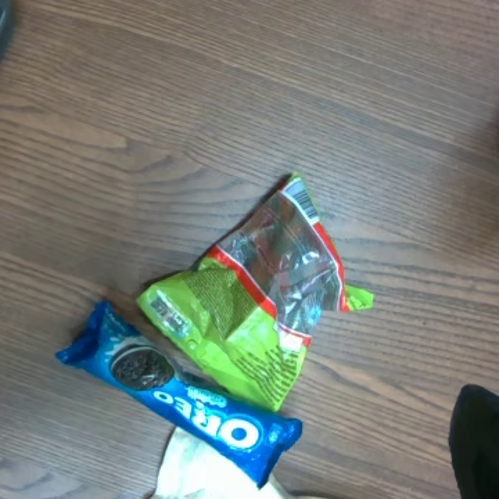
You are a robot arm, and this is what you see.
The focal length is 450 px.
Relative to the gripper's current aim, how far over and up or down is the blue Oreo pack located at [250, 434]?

right 1.3 inches / down 8.0 inches

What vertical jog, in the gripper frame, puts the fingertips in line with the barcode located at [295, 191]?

down 1.7 inches

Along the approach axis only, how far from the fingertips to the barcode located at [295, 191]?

roughly 10.6 inches

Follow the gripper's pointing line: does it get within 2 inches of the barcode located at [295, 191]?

no

